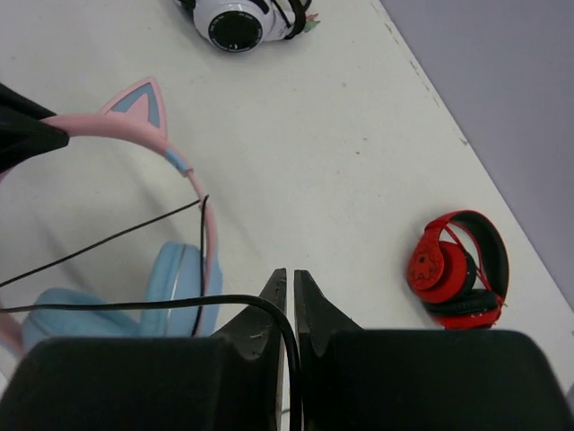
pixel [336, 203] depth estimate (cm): 49.0
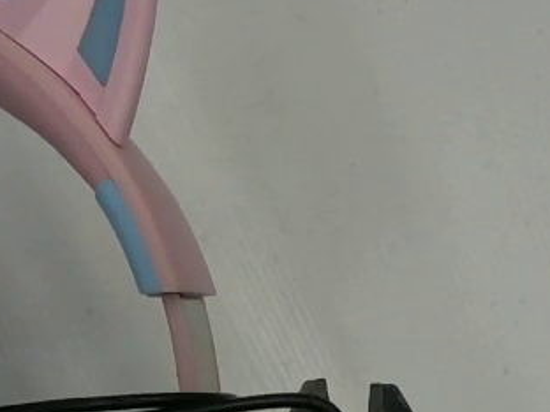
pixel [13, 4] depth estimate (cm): 13.7
